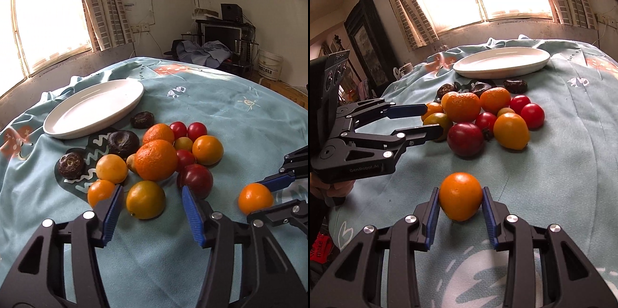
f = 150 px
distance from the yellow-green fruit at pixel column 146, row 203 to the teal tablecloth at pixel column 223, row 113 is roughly 220 millimetres
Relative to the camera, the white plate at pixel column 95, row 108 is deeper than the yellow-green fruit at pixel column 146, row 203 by 193 millimetres.
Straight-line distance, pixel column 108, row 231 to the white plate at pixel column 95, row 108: 315 millimetres.
